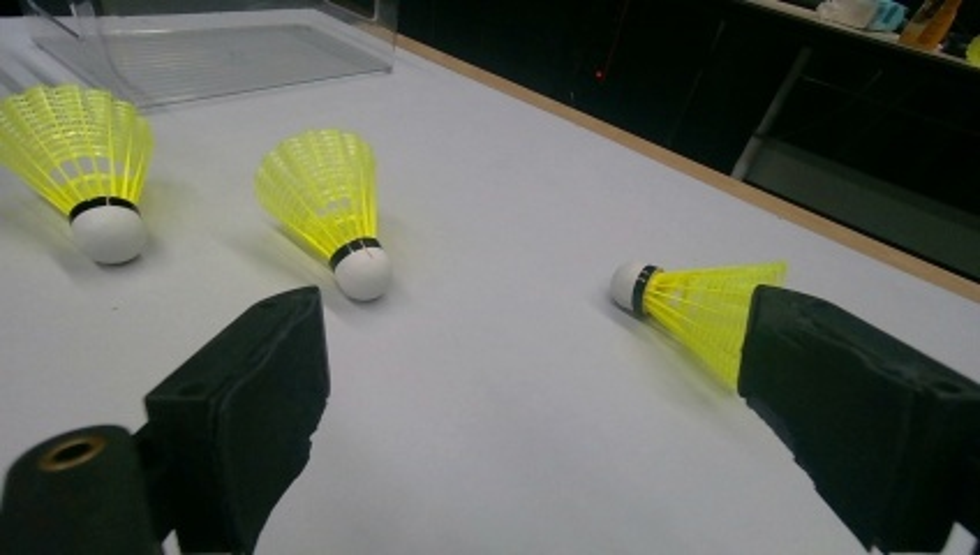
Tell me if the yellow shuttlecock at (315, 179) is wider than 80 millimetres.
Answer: no
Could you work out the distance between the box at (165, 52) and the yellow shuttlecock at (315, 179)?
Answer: 199 millimetres
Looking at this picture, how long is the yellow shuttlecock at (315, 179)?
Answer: 68 millimetres
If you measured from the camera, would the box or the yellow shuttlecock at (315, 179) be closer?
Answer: the yellow shuttlecock
